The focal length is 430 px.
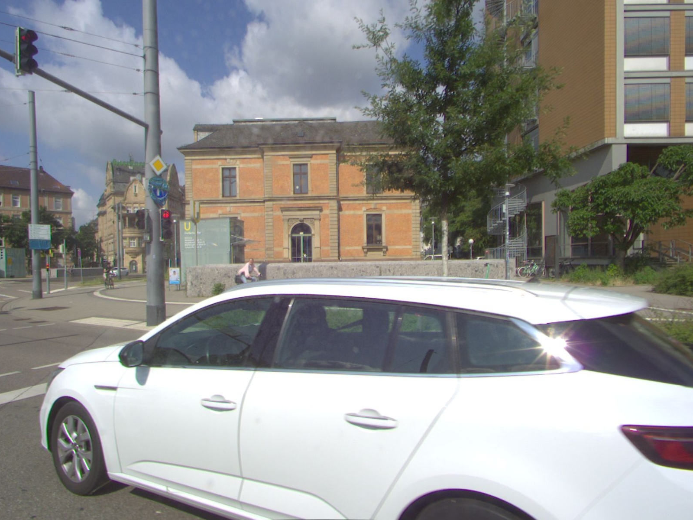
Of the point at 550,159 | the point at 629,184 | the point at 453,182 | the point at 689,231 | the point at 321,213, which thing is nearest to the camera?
the point at 550,159

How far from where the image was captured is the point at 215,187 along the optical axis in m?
36.0

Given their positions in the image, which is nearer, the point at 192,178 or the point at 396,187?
the point at 396,187

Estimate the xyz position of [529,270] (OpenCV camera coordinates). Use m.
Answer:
(12.45, 0.72, 29.92)

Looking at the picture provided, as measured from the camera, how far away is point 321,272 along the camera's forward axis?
18.6m

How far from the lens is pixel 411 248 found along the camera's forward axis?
120ft

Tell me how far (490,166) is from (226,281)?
14.6 m

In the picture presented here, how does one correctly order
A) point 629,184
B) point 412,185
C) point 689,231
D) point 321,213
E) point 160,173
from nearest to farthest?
point 412,185, point 160,173, point 629,184, point 689,231, point 321,213

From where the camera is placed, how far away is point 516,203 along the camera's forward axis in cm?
3404

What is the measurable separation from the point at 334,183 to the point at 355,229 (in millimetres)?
4111

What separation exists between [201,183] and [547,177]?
33214mm

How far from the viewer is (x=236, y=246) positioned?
28.0 m

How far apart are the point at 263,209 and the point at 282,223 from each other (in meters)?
2.21

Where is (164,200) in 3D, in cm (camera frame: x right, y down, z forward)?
(-608, -190, 1388)

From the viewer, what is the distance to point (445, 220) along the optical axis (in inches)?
309

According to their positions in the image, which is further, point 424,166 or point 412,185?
point 412,185

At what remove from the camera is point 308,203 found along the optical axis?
116 feet

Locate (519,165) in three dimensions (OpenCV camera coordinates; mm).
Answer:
(2714, -1423, 6910)

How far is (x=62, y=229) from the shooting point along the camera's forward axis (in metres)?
72.7

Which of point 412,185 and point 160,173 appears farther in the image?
point 160,173

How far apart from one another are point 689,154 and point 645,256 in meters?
5.01

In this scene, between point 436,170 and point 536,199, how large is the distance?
29.1 meters

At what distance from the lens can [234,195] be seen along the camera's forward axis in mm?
41356
